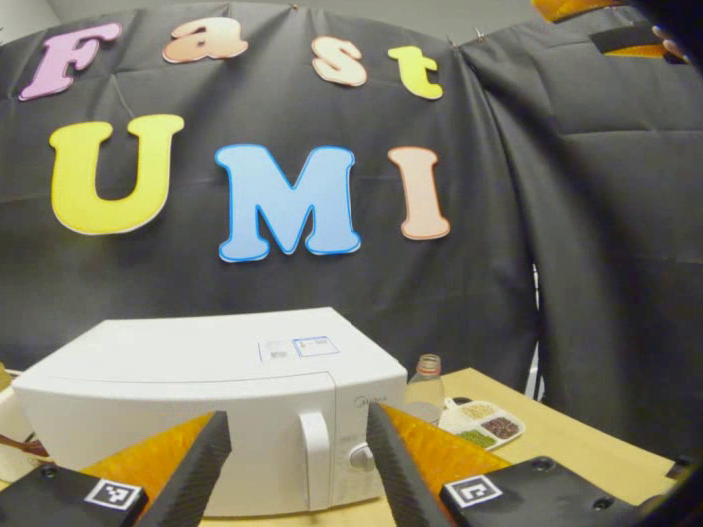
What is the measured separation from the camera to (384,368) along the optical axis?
30.2 cm

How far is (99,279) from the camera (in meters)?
0.538

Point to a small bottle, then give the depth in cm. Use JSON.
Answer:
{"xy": [423, 383], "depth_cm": 37.3}

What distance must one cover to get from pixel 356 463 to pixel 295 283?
21.08 inches

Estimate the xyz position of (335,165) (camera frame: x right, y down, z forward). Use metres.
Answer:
(-0.036, -0.294, 0.805)

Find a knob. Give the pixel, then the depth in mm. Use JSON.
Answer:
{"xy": [361, 457], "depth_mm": 288}

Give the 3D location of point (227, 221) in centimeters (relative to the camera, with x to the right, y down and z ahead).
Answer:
(-28.2, -11.3, 68.5)

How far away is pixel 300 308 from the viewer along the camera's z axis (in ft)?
2.527

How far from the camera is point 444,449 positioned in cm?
9.9

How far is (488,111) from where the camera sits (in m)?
1.058

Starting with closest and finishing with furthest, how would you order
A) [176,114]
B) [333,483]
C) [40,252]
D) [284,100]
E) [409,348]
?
[333,483], [40,252], [176,114], [284,100], [409,348]

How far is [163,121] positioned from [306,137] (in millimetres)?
374

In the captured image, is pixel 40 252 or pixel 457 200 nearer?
pixel 40 252

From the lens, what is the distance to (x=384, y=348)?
0.850m

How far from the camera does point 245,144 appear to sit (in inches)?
27.81

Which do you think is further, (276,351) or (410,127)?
(410,127)

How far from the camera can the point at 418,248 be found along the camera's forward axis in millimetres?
921

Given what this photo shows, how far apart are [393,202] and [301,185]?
277 mm

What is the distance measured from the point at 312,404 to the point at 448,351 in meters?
0.762

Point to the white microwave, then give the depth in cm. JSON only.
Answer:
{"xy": [194, 384], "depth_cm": 24.7}
